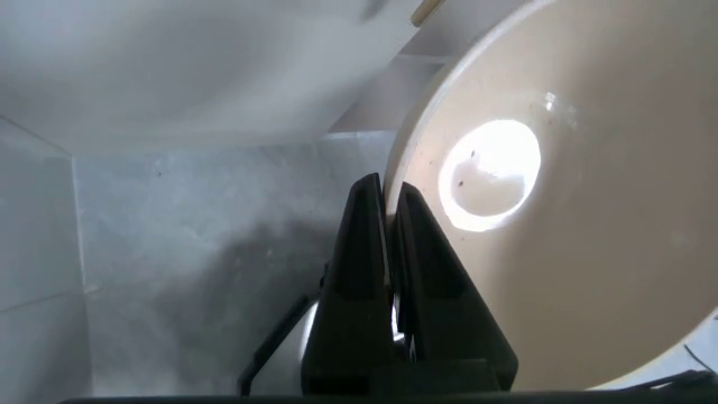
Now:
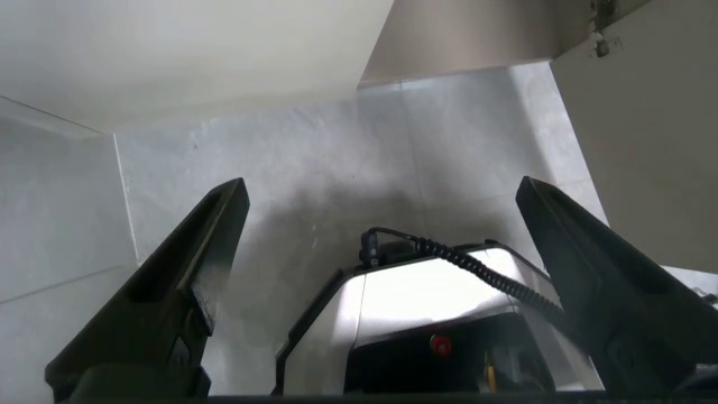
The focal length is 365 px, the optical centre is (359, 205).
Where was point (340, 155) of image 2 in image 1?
[299, 191]
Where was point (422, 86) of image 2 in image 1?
[374, 137]
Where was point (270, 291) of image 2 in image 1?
[224, 320]
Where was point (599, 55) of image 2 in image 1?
hidden
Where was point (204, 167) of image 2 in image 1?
[166, 195]
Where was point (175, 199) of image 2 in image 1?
[132, 224]
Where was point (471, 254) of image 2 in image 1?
hidden
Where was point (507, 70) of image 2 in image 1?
hidden
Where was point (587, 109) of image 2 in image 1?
hidden
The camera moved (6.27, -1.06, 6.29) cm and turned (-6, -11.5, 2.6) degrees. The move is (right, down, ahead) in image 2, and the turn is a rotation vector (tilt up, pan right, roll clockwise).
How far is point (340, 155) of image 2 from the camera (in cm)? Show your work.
Match in image 1: (299, 191)
Lens distortion: small
Corrected for the turn = (299, 191) rotated by (6, 11.5, -2.6) degrees = (371, 154)
Disparity in x = 371 - 340 = 31 px
Pixels from centre = 371 - 359 = 12 px
Depth = (focal length * move right - pixels from centre * move ahead) / disparity = (365 * 6.27 - 12 * 6.29) / 31 = (2288.55 - 75.48) / 31 = 2213.07 / 31 = 71.4 cm
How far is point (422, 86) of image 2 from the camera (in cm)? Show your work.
Match in image 1: (374, 137)
Lens distortion: small
Corrected for the turn = (374, 137) rotated by (6, 11.5, -2.6) degrees = (446, 91)
Disparity in x = 446 - 422 = 24 px
Pixels from centre = 446 - 359 = 87 px
Depth = (focal length * move right - pixels from centre * move ahead) / disparity = (365 * 6.27 - 87 * 6.29) / 24 = (2288.55 - 547.23) / 24 = 1741.32 / 24 = 72.6 cm
